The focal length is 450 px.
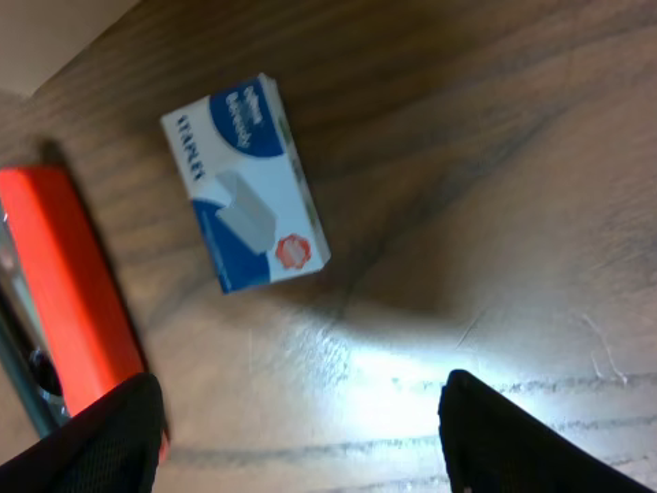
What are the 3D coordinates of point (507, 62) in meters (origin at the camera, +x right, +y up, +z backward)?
(0.045, 0.047, -0.115)

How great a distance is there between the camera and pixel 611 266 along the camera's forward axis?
0.394 ft

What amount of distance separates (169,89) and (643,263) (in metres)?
0.138

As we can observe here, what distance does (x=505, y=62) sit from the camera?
0.115 meters

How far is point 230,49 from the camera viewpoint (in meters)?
0.123

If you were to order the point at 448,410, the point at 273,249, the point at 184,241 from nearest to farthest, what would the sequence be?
the point at 448,410
the point at 273,249
the point at 184,241

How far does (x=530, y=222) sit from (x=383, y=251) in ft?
0.128

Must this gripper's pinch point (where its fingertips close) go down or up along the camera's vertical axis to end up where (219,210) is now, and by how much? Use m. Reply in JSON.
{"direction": "up", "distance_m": 0.044}

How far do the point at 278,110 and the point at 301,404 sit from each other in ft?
0.290

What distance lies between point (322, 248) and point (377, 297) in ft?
0.081

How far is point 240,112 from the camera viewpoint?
11.0 cm

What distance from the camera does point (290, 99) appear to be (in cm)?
12.3

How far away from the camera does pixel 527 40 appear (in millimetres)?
113

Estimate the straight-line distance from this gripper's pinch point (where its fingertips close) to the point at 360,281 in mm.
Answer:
45

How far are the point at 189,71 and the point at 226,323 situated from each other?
76 mm

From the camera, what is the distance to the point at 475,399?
3.28 inches

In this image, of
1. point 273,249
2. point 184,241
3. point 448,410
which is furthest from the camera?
point 184,241

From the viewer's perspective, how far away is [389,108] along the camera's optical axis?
12.1 centimetres

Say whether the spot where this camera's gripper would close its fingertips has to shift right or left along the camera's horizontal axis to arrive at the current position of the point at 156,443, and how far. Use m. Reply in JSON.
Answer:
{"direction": "left", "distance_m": 0.030}

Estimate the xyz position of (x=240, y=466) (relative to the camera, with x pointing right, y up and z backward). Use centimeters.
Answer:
(-3.0, -7.3, -14.6)

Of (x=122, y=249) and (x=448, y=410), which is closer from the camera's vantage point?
(x=448, y=410)

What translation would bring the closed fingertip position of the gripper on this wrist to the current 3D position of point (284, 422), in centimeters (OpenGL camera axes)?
(-0.8, -2.2, -4.6)

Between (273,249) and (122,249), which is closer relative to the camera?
(273,249)

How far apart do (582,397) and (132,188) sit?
144 millimetres

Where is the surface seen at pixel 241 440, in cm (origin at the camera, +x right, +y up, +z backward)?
(-2.9, -6.4, -14.4)

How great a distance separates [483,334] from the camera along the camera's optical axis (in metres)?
0.127
